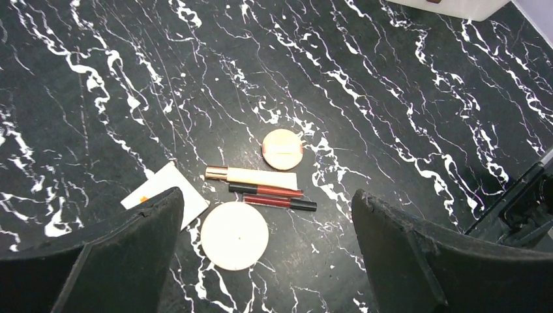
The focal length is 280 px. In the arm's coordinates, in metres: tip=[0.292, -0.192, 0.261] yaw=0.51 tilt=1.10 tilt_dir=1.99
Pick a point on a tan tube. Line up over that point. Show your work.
Tan tube: at (231, 174)
Spot straight below the gripper: (239, 209)
Offset right in the picture ≈ -0.012 m
Offset up in the picture ≈ 0.046 m
Picture right, in the arm's axes = (cos(yaw), sin(yaw)) = (cos(0.51), sin(0.51)) = (0.873, 0.488)
Picture up, in the arm's axes = (-sin(yaw), cos(yaw)) = (-0.488, 0.873)
Move = offset right · picture right + offset up · picture up = -0.012 · (0.873, 0.488) + 0.046 · (-0.488, 0.873) = (-0.033, 0.034) m
Target = tip + move = (0.292, -0.192) + (-0.033, 0.034) = (0.259, -0.158) m
Length of the move = √((-0.033)² + 0.034²) = 0.047 m
Lined up before the move (within 0.02 m)? 0.047 ≥ 0.02, so no
